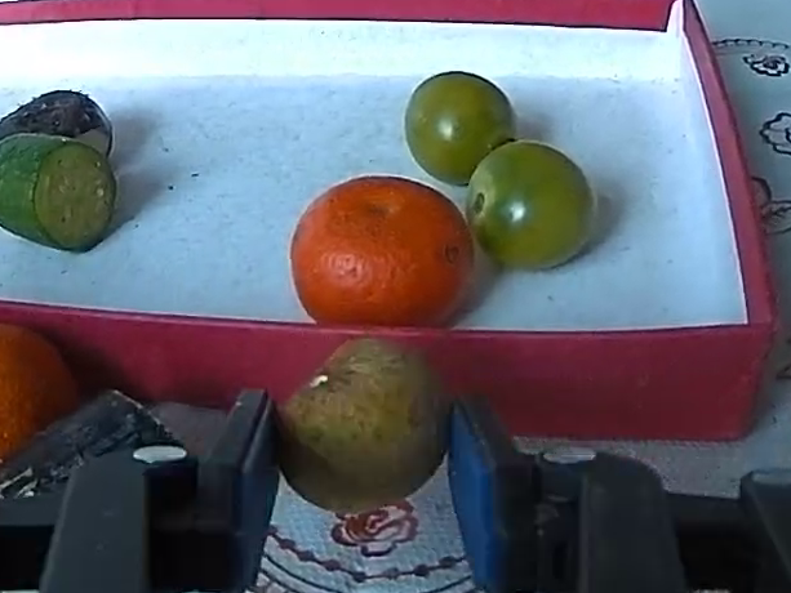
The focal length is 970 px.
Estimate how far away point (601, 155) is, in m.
0.303
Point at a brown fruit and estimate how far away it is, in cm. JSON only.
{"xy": [364, 419], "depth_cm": 13.1}
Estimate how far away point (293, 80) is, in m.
0.372
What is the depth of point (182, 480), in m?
0.099
